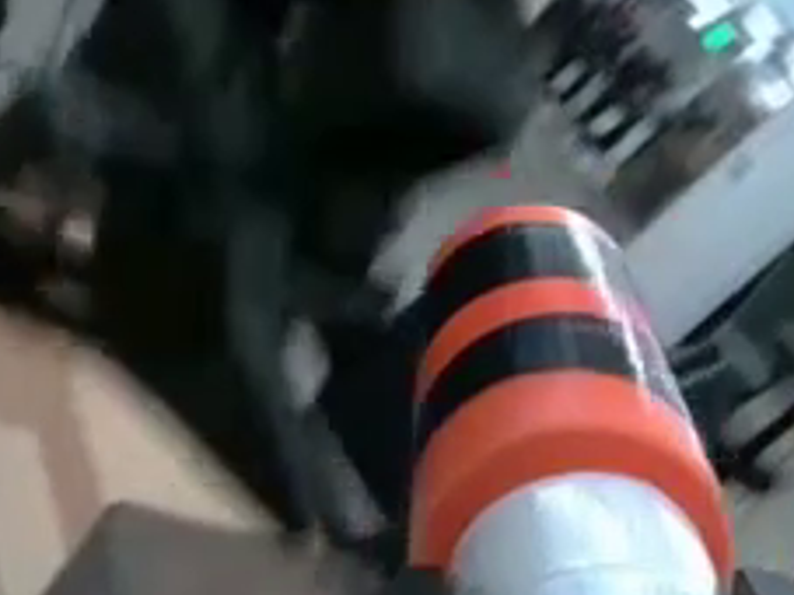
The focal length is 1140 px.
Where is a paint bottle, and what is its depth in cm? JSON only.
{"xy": [571, 526], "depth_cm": 10.4}
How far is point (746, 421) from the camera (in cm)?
401.2
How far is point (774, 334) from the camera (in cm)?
389.4
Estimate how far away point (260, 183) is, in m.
0.299
